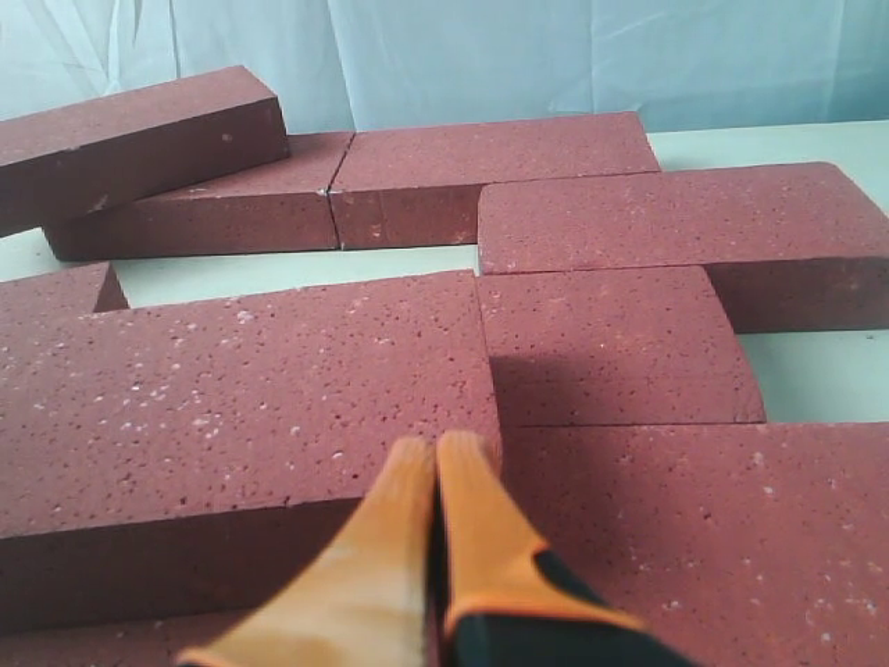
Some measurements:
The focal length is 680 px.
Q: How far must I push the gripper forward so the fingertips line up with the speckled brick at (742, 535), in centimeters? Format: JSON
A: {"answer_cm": 9.6}
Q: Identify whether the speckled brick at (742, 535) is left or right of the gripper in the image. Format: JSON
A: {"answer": "right"}
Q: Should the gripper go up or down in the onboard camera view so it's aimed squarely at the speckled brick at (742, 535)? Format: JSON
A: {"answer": "down"}
